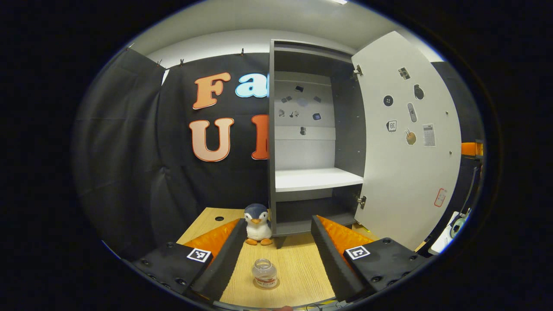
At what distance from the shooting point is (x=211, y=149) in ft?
2.648

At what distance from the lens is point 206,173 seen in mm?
832

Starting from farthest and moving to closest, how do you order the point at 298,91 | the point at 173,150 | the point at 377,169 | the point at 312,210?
the point at 173,150 > the point at 298,91 > the point at 312,210 > the point at 377,169

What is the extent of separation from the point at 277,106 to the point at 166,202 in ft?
3.311

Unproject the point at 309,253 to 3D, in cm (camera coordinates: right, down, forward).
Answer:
(12.6, 45.1, 44.1)

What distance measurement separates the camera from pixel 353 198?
1.685 ft

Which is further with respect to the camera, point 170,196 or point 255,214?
point 170,196

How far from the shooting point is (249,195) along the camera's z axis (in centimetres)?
87.4

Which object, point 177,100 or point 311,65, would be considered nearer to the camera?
point 311,65

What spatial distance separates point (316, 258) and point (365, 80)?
2.636ft

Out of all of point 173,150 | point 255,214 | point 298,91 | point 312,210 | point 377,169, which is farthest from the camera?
point 173,150

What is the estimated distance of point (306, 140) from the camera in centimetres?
69.3

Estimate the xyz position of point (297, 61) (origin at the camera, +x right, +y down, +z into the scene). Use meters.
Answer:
(0.082, -0.501, 0.491)

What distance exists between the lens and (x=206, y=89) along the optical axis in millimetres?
764

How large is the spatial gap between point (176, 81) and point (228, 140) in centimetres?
73.1

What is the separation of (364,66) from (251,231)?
896 millimetres

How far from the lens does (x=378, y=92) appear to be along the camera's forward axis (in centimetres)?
32.3

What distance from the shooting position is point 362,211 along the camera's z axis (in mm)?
425

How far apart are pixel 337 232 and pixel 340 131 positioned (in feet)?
2.120

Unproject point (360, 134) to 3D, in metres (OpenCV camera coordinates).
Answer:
(0.328, -0.105, 0.488)

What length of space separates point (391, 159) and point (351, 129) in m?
0.285

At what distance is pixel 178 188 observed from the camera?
0.789 meters

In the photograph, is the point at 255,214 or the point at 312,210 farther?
the point at 312,210
